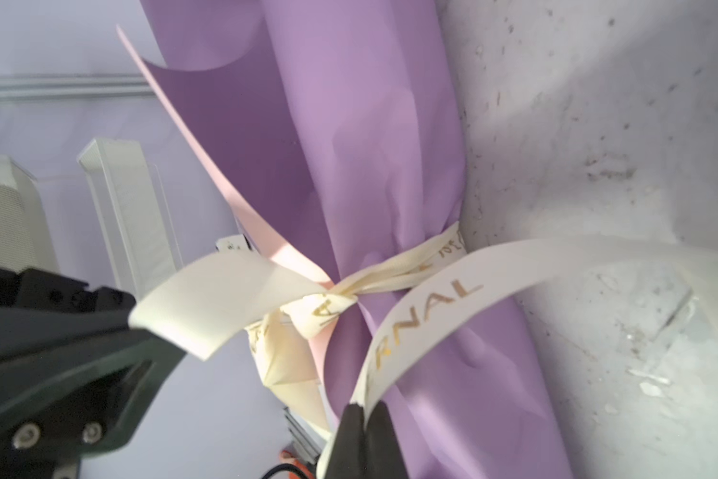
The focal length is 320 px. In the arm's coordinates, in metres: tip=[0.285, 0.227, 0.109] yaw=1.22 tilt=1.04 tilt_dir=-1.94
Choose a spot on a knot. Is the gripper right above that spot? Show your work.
Knot: pixel (337, 299)
Going straight down, the gripper lands at: (485, 343)
Gap right in the picture ≈ -0.034 m
Gap up in the picture ≈ 0.014 m
Picture right, in the arm's axes = (cos(yaw), sin(yaw)) = (cos(1.22), sin(1.22)) = (0.344, 0.939)
Picture up, in the arm's axes = (-sin(yaw), cos(yaw)) = (-0.939, 0.344)
Move = gap right × picture right + gap up × picture up = -0.034 × (0.344, 0.939) + 0.014 × (-0.939, 0.344) = (-0.025, -0.027) m
Target = tip + move = (0.285, 0.227) + (-0.025, -0.027) = (0.260, 0.200) m
Length of the move = √((-0.025)² + (-0.027)²) = 0.037 m
Lined up (within 0.02 m)? 0.037 ≥ 0.02, so no
